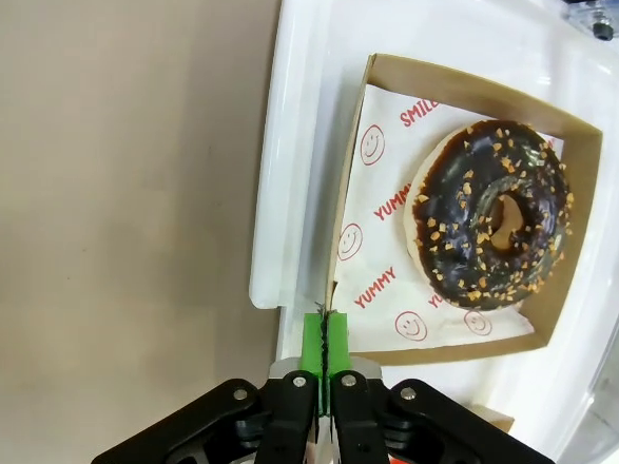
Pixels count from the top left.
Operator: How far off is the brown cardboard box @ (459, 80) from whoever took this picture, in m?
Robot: roughly 0.139 m
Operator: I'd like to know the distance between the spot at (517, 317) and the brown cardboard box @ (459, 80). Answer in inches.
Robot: roughly 5.7 in
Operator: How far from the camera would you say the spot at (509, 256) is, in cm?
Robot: roughly 16.2 cm
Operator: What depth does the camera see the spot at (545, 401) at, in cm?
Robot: roughly 26.1 cm
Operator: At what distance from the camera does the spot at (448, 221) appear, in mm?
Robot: roughly 150 mm
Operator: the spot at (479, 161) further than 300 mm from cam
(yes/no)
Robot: no
